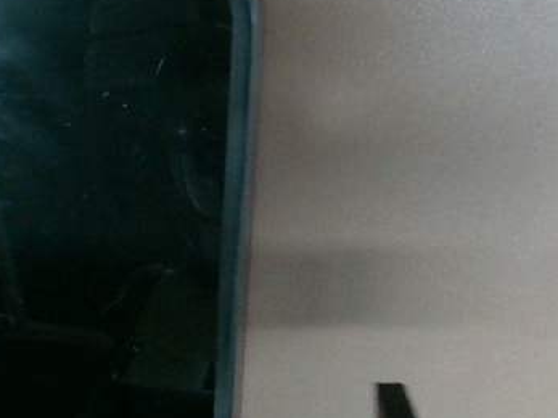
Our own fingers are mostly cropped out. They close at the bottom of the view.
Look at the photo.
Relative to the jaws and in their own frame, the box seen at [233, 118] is 0 centimetres left, 8 centimetres up and 4 centimetres back.
